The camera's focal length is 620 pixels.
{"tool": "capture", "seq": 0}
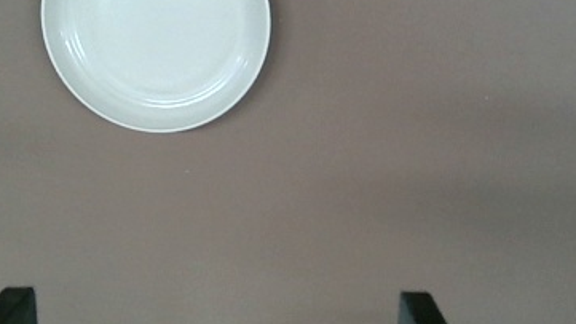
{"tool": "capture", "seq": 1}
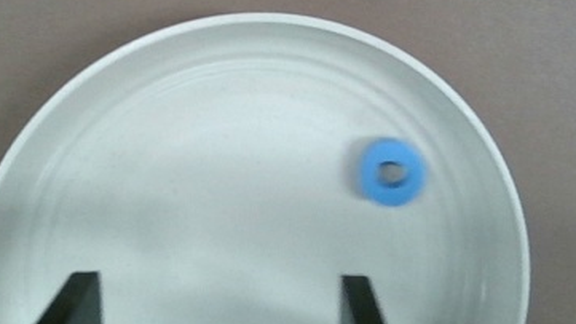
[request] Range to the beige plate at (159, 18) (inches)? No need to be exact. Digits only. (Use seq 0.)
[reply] 22
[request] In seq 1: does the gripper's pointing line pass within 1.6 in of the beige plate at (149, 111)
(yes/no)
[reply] no
